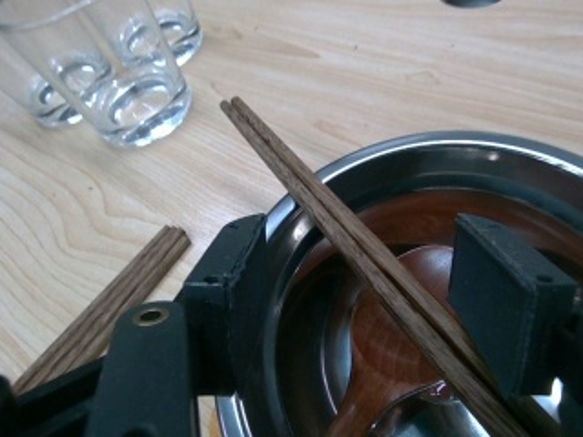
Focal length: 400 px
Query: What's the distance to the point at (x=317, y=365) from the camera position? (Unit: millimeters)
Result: 135
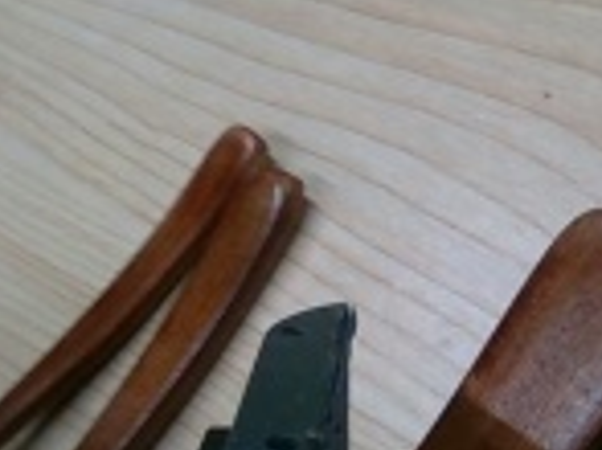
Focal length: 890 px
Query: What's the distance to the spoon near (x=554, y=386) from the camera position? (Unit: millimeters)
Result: 76
